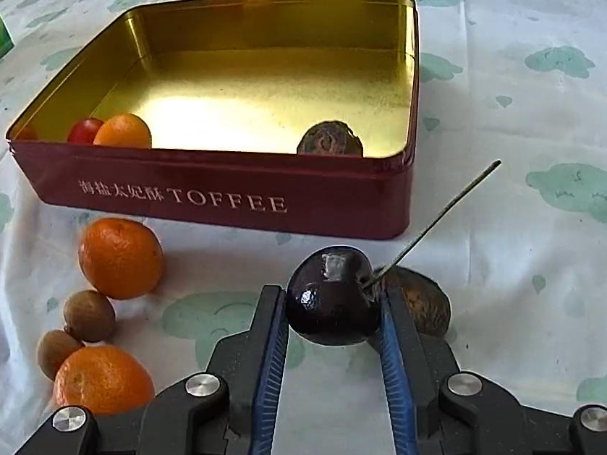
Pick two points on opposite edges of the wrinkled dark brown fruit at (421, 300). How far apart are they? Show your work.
True size ≈ 3.3 cm
Endpoints: (394, 267), (447, 331)
Size in the image = √((447 - 394)² + (331 - 267)²) = 83 px
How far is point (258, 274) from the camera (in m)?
0.201
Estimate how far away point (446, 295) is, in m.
0.187
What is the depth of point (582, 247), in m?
0.195
